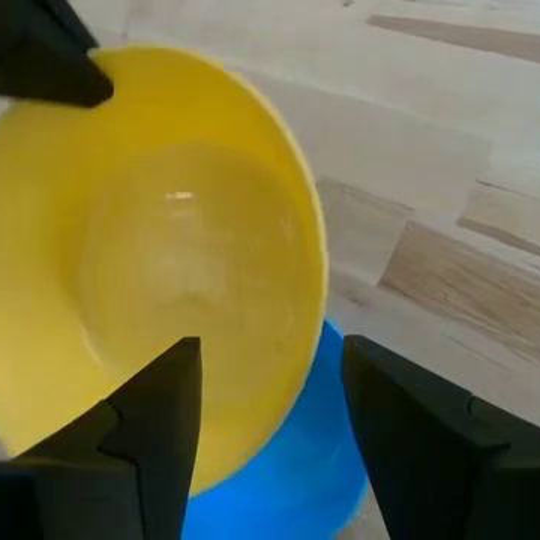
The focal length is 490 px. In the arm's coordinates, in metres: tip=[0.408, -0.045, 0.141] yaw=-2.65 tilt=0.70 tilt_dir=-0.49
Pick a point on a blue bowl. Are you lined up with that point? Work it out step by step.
Blue bowl: pixel (291, 497)
Going straight down, the gripper lands at: (382, 365)
Gap right in the picture ≈ -0.045 m
Gap up in the picture ≈ -0.063 m
Picture right, in the arm's axes = (cos(yaw), sin(yaw)) = (cos(-2.65), sin(-2.65)) = (-0.882, -0.472)
Picture up, in the arm's axes = (-sin(yaw), cos(yaw)) = (0.472, -0.882)
Move = gap right × picture right + gap up × picture up = -0.045 × (-0.882, -0.472) + (-0.063) × (0.472, -0.882) = (0.010, 0.077) m
New position = tip + move = (0.408, -0.045) + (0.010, 0.077) = (0.418, 0.032) m
Length of the move = √(0.010² + 0.077²) = 0.078 m
Lined up (within 0.02 m)? 0.078 ≥ 0.02, so no
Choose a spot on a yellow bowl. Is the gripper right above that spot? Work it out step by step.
Yellow bowl: pixel (138, 227)
Going straight down, the gripper lands at: (382, 365)
Gap right in the picture ≈ -0.058 m
Gap up in the picture ≈ 0.044 m
Picture right, in the arm's axes = (cos(yaw), sin(yaw)) = (cos(-2.65), sin(-2.65)) = (-0.882, -0.472)
Picture up, in the arm's axes = (-sin(yaw), cos(yaw)) = (0.472, -0.882)
Move = gap right × picture right + gap up × picture up = -0.058 × (-0.882, -0.472) + 0.044 × (0.472, -0.882) = (0.072, -0.011) m
New position = tip + move = (0.408, -0.045) + (0.072, -0.011) = (0.480, -0.056) m
Length of the move = √(0.072² + (-0.011)²) = 0.073 m
Lined up (within 0.02 m)? 0.073 ≥ 0.02, so no
